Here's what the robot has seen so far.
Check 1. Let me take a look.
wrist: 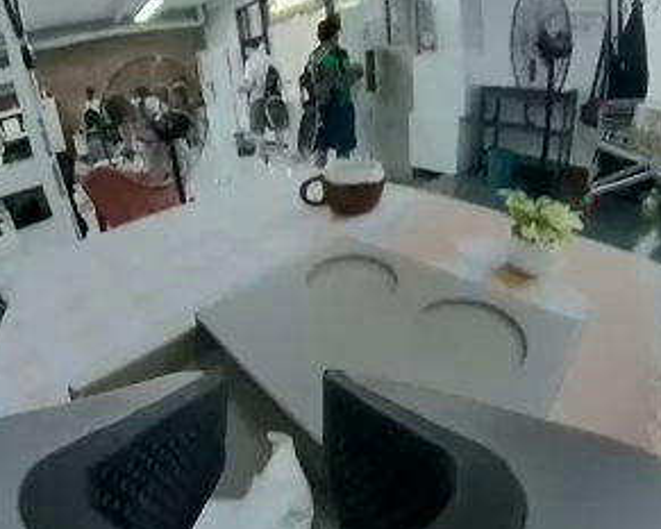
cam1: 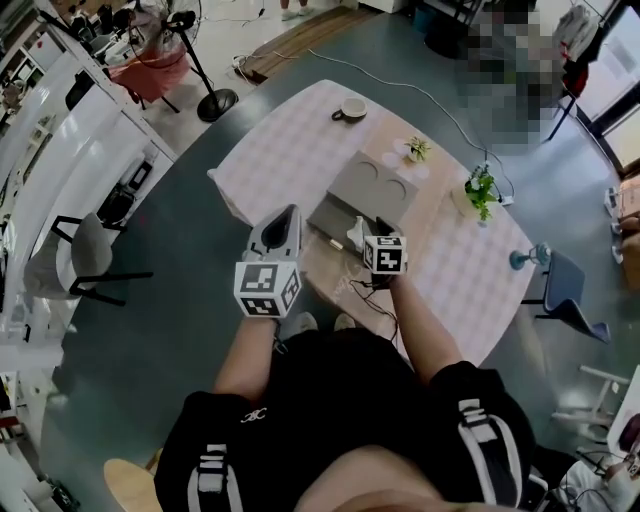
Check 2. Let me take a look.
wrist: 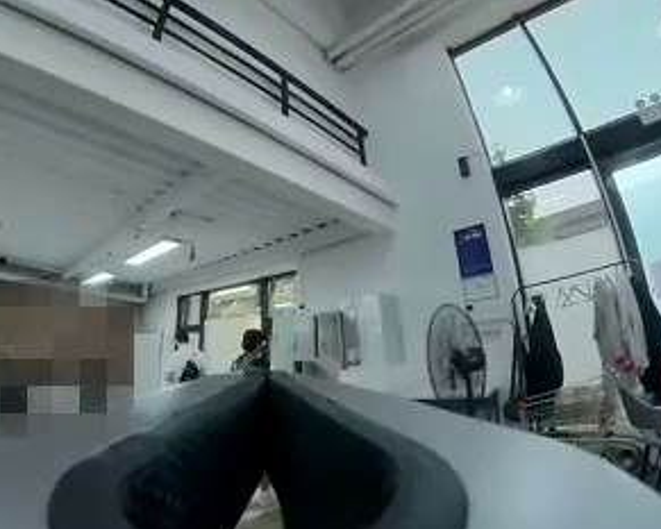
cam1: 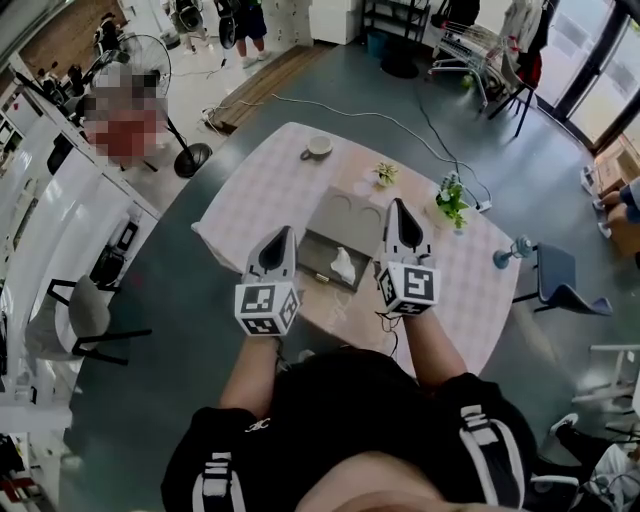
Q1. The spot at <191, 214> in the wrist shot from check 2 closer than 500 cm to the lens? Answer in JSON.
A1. {"estimate": true}

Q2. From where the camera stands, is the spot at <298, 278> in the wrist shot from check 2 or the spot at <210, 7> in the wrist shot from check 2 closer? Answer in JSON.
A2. {"estimate": "spot at <210, 7> in the wrist shot from check 2"}

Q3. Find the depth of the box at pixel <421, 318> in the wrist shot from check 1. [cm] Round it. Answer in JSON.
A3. {"estimate_cm": 25}

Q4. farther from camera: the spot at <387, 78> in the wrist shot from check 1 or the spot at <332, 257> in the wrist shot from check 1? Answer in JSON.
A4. {"estimate": "spot at <387, 78> in the wrist shot from check 1"}

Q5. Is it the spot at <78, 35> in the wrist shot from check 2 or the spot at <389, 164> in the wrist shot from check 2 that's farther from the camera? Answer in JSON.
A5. {"estimate": "spot at <389, 164> in the wrist shot from check 2"}

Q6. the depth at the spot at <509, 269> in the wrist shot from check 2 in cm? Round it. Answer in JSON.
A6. {"estimate_cm": 298}

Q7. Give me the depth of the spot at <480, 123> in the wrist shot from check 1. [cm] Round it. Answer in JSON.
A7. {"estimate_cm": 277}

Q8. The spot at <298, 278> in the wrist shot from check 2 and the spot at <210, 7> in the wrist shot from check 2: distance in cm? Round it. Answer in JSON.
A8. {"estimate_cm": 323}

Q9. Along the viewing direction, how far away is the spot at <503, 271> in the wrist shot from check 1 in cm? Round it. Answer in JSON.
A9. {"estimate_cm": 36}

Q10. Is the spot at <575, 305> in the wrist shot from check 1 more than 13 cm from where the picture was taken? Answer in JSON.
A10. {"estimate": true}

